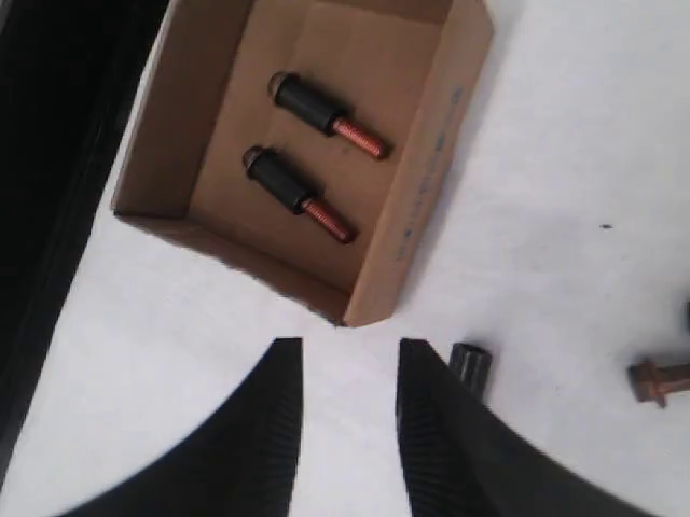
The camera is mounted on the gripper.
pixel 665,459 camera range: 22.7 cm
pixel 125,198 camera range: 32.0 cm
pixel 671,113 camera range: 24.8 cm
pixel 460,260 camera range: 27.6 cm
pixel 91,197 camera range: 39.0 cm
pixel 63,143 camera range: 37.7 cm
